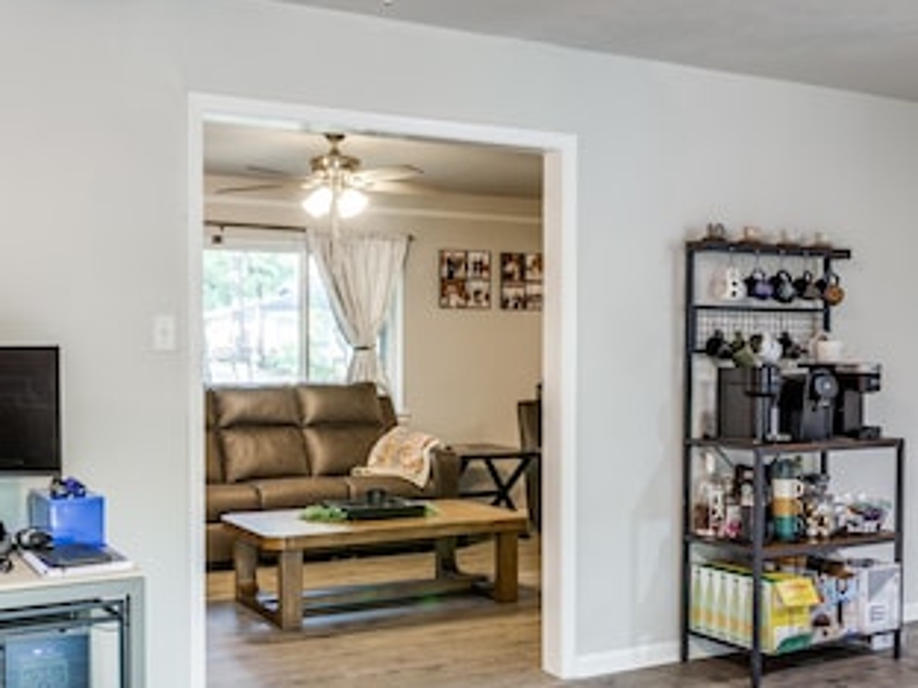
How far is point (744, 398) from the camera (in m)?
4.320
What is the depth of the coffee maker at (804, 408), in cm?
437.1
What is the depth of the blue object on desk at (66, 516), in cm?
301.6
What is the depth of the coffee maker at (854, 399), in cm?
452.7
